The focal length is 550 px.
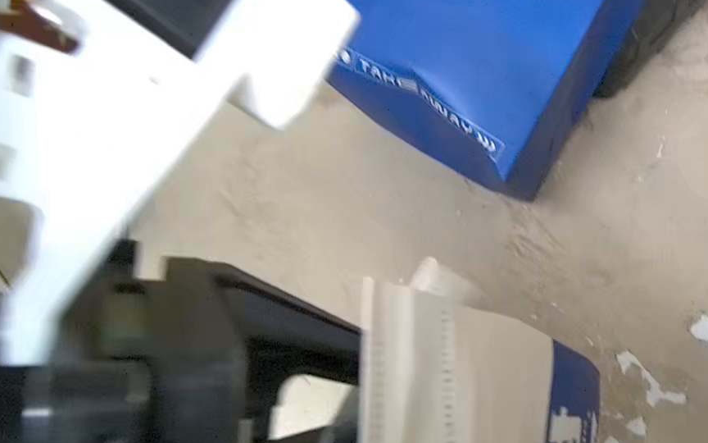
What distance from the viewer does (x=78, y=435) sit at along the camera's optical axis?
0.318ft

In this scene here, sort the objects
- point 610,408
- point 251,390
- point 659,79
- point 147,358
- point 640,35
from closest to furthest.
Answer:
1. point 147,358
2. point 251,390
3. point 610,408
4. point 640,35
5. point 659,79

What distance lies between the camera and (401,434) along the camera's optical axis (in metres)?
0.113

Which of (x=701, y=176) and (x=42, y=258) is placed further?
(x=701, y=176)

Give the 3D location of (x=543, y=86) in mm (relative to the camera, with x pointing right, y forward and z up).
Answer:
(131, 368, 88)

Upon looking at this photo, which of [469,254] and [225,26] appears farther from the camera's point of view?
[469,254]

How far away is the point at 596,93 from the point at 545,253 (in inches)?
6.38

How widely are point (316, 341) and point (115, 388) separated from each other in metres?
0.049

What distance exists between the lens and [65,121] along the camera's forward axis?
0.128 meters

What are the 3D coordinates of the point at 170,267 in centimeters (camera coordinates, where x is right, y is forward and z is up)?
(-4.3, 15.6, -1.1)

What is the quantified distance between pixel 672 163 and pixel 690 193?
3.3cm

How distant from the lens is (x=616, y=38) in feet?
1.395

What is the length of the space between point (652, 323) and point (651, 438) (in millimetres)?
87

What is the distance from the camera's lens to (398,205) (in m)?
0.500

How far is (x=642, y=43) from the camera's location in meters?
0.453

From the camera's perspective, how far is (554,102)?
1.230 ft

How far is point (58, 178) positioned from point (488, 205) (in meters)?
0.397

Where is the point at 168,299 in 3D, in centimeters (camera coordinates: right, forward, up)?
(-3.7, 13.4, -1.6)

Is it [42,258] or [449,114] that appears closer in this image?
[42,258]

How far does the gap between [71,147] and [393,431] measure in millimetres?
80

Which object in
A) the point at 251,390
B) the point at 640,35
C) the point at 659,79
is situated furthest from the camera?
the point at 659,79

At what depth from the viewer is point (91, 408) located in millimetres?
98

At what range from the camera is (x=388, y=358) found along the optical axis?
0.378 feet
